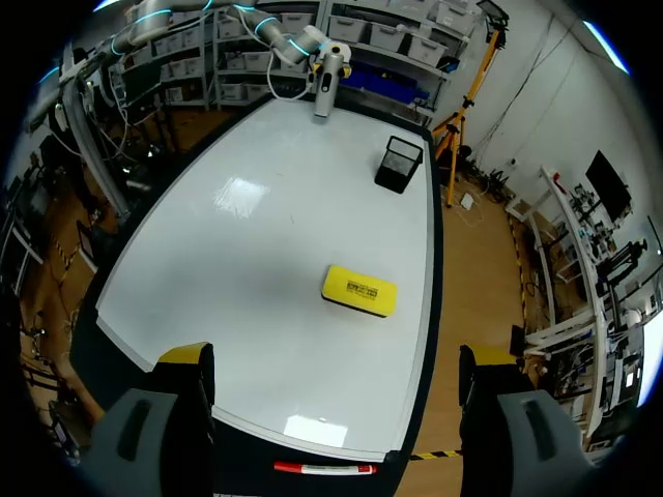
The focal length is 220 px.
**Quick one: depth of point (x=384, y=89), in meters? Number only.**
1.43

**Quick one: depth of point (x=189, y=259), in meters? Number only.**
0.31

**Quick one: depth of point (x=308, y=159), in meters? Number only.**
0.48

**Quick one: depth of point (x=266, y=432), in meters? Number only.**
0.21

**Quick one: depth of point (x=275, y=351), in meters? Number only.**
0.27

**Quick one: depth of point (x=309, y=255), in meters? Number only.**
0.35

